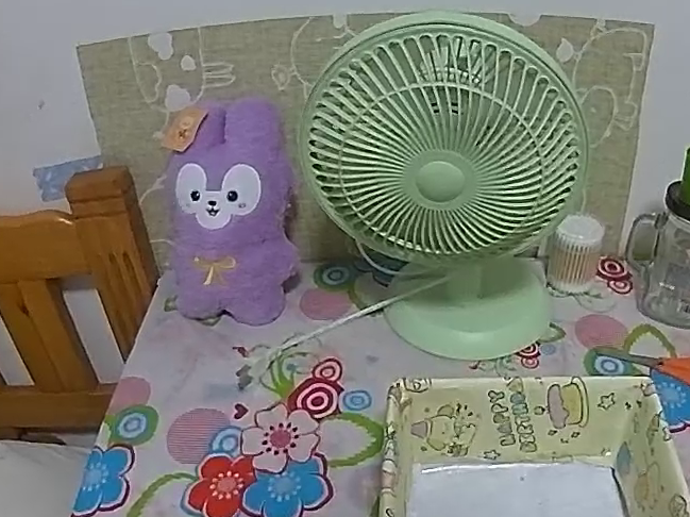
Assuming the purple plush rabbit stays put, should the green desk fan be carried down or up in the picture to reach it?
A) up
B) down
B)

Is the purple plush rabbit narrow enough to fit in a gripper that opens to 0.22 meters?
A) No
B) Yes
B)

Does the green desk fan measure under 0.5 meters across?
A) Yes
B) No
A)

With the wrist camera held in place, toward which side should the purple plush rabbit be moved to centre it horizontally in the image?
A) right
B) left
A)

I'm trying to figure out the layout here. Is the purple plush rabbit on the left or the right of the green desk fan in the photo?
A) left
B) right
A)

